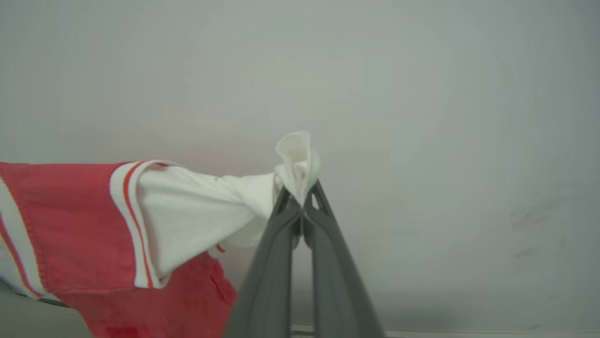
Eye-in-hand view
For this image, determine the depth of the spot at column 423, row 105. Reply in plain English.

That's 28.6 centimetres.

Of the spot at column 106, row 146 and the spot at column 342, row 100, which is a longer way from the camera? Reply in plain English.

The spot at column 106, row 146, I'd say.

For the spot at column 459, row 265 and the spot at column 416, row 152, whose distance to the camera is larger? Reply in plain English.

That would be the spot at column 459, row 265.

